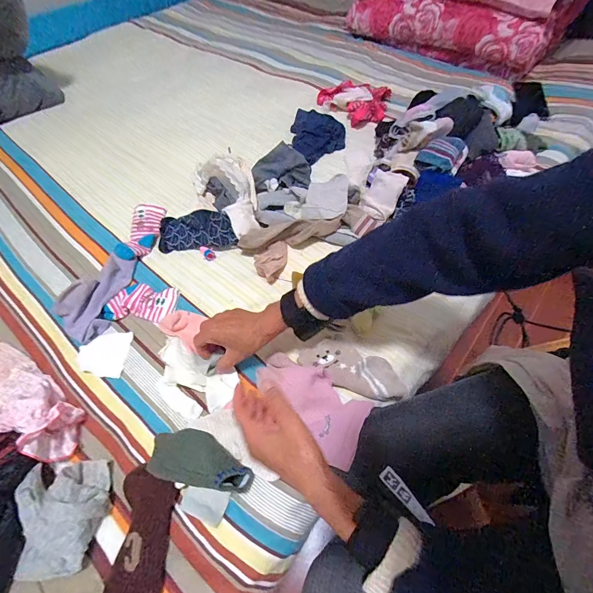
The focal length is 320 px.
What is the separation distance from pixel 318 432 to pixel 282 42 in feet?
4.014

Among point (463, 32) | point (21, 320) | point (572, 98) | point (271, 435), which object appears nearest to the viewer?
point (271, 435)

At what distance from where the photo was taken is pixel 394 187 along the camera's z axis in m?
0.623

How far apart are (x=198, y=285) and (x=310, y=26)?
1100 millimetres

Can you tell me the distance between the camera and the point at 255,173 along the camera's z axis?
685 millimetres

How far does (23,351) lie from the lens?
508 millimetres

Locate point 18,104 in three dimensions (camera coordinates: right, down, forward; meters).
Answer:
(-0.767, -0.528, 0.889)

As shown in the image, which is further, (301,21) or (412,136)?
(301,21)

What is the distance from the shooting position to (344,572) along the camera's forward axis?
29.8 cm

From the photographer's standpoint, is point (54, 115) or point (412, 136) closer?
point (412, 136)

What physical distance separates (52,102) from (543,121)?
1.323 m

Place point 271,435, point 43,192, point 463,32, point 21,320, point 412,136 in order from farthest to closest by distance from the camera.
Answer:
point 463,32, point 43,192, point 412,136, point 21,320, point 271,435

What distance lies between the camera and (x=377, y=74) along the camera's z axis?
0.965 metres

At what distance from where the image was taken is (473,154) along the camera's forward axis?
643 mm

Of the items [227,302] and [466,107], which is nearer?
[227,302]

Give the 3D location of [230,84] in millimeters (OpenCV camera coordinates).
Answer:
(-188, -604, 920)

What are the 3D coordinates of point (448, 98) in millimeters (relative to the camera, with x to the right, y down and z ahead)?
(322, -419, 682)

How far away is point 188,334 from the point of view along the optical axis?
51.5cm

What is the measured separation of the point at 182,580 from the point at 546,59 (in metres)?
1.463

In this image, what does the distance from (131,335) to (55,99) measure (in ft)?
2.847

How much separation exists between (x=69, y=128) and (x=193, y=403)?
2.809 feet

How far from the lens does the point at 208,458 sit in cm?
40.4

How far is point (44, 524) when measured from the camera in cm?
36.6
